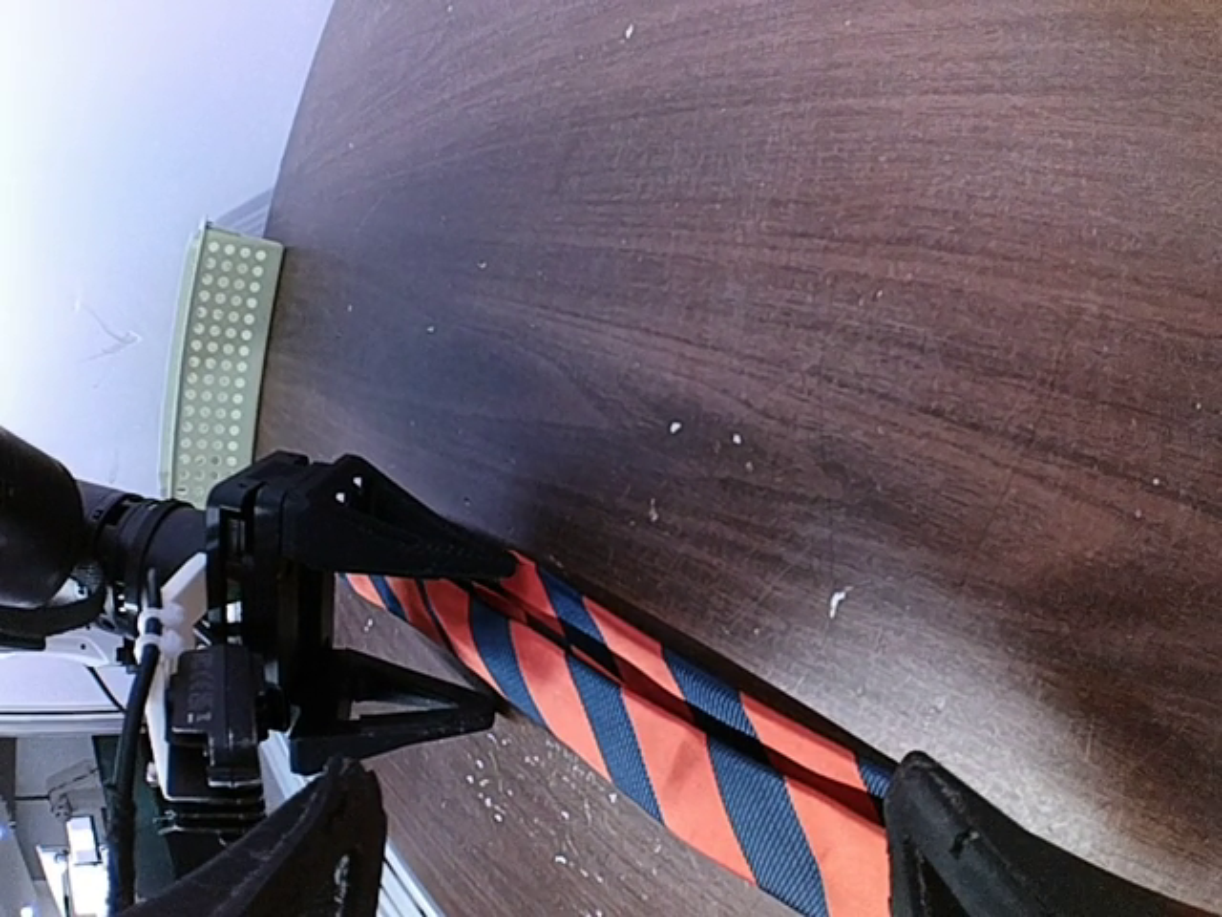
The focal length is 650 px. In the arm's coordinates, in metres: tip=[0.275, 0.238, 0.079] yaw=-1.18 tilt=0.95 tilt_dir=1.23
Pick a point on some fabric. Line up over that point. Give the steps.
Fabric: pixel (770, 797)
Where the gripper would land: (838, 715)
Gap right in the image ≈ -0.012 m
Gap up in the image ≈ -0.020 m
Image right, in the arm's axes = (cos(yaw), sin(yaw)) = (cos(-1.18), sin(-1.18)) = (0.381, -0.925)
Image up, in the arm's axes = (-sin(yaw), cos(yaw)) = (0.925, 0.381)
Move = gap right · image right + gap up · image up = -0.012 · (0.381, -0.925) + (-0.020) · (0.925, 0.381) = (-0.023, 0.003) m
Goal = tip + move = (0.275, 0.238) + (-0.023, 0.003) = (0.252, 0.241) m
Distance to move = √((-0.023)² + 0.003²) = 0.023 m
Lined up to begin with (within 0.02 m)? 0.023 ≥ 0.02, so no
